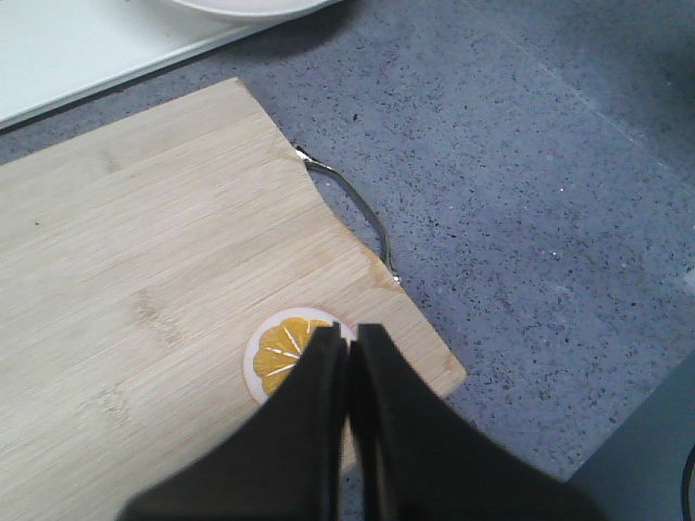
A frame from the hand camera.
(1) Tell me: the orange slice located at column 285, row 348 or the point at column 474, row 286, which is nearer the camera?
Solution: The orange slice located at column 285, row 348 is closest.
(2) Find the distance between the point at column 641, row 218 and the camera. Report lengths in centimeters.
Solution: The depth is 35 cm.
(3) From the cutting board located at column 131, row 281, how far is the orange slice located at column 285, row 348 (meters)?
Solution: About 0.09 m apart.
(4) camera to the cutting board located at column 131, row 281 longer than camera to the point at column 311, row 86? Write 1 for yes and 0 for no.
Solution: 0
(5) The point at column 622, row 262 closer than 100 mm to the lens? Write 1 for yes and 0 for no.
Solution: 0
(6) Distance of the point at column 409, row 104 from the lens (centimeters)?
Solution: About 38 cm.
